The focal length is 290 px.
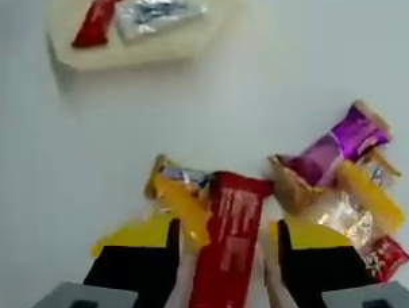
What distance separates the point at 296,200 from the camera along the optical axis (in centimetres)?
15.5

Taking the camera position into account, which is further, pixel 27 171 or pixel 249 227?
pixel 27 171

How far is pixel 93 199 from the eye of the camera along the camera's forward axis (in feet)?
0.587

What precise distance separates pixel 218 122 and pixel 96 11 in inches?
6.81

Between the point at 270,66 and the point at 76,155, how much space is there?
0.165 metres

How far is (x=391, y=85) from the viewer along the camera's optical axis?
196 millimetres

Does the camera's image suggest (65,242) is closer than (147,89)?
Yes

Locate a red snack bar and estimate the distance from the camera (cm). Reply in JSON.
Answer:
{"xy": [227, 256], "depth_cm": 14.1}

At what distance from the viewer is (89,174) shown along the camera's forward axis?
0.614ft

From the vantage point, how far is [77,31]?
252 mm

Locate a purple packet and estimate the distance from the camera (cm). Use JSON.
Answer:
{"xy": [339, 145], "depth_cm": 15.8}

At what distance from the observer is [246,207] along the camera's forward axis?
153mm

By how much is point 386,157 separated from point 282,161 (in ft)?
0.253

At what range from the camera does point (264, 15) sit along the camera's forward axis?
0.248 m

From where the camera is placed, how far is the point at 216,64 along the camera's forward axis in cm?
22.3

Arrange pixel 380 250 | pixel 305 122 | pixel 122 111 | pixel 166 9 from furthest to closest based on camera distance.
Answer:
pixel 166 9 → pixel 122 111 → pixel 305 122 → pixel 380 250

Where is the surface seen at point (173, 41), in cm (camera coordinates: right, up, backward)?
(-2.7, 9.3, -22.6)

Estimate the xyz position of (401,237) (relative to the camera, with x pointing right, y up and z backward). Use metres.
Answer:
(0.118, -0.059, -0.143)

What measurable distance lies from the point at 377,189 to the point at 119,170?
0.532 ft
